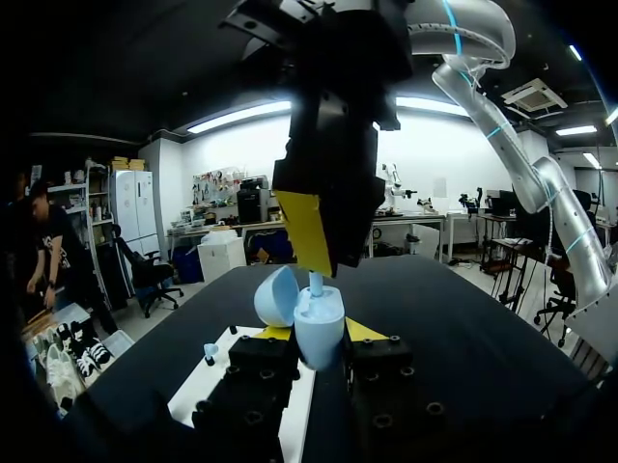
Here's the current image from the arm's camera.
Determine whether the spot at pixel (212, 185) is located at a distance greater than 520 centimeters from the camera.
Nope
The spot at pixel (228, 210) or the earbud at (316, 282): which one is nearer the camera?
That would be the earbud at (316, 282).
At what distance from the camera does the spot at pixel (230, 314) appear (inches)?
About 14.1 inches.
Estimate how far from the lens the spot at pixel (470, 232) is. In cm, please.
About 291.9 centimeters.
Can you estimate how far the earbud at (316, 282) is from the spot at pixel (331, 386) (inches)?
Straight line: 6.8 inches.
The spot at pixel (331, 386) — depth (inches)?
Depth: 7.5 inches.
